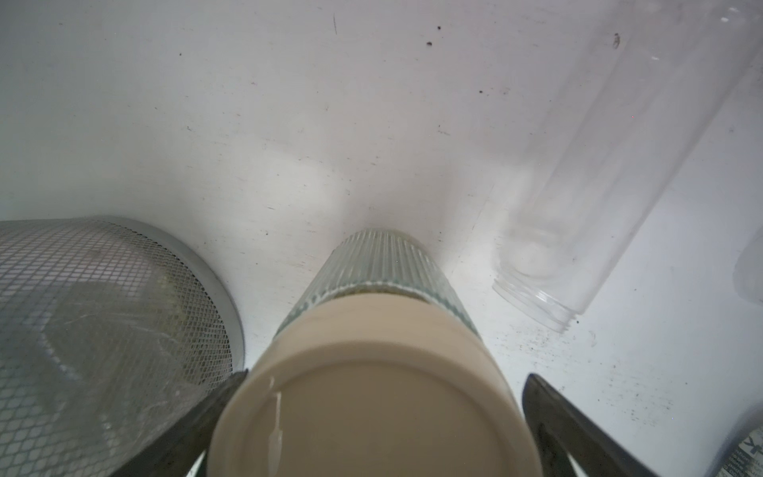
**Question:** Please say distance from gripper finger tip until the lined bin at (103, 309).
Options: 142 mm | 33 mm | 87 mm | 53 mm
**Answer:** 142 mm

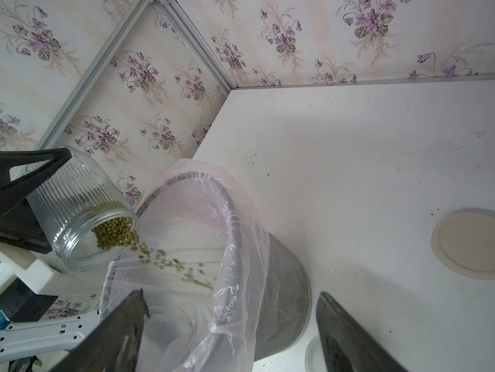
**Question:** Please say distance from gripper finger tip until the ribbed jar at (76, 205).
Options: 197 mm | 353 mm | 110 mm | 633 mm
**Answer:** 197 mm

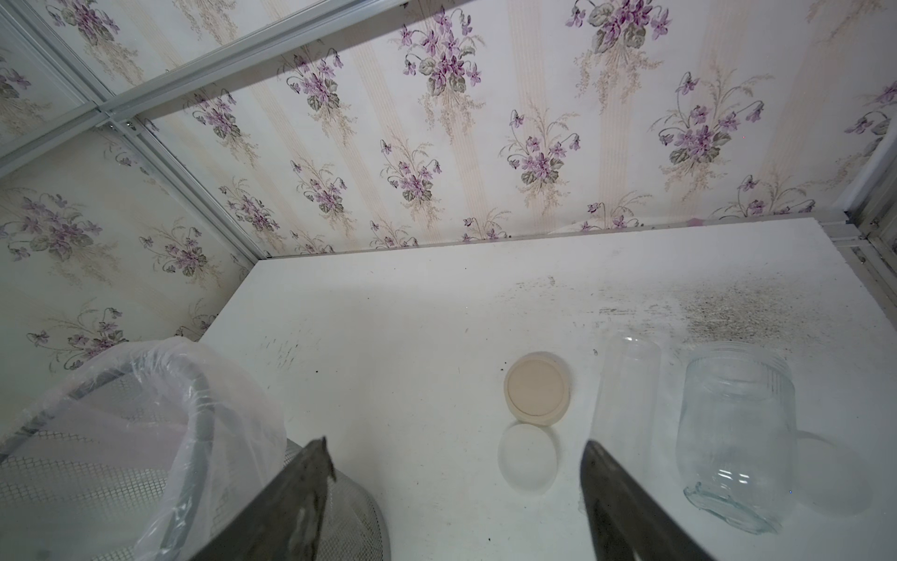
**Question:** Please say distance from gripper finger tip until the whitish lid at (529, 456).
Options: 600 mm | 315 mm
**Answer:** 315 mm

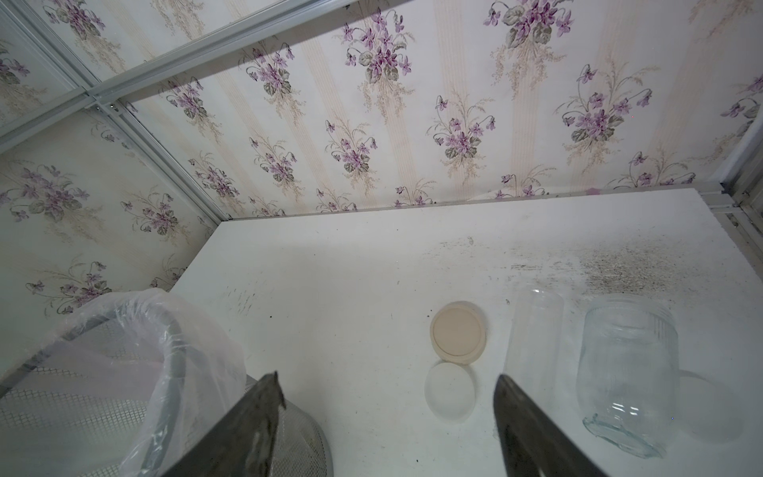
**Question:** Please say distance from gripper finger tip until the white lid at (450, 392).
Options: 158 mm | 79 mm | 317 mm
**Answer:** 317 mm

